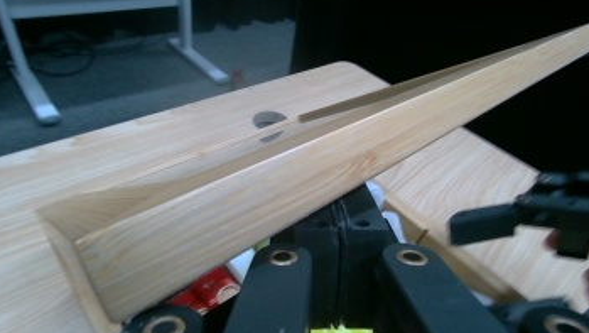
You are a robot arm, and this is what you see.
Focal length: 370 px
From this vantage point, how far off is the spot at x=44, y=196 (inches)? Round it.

13 inches

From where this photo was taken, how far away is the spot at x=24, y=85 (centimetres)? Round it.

145 centimetres

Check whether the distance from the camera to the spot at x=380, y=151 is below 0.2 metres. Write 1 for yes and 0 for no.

1

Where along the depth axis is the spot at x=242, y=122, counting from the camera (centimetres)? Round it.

47 centimetres

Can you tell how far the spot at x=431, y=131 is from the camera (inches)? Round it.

4 inches

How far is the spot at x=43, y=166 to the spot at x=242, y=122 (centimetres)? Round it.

22 centimetres

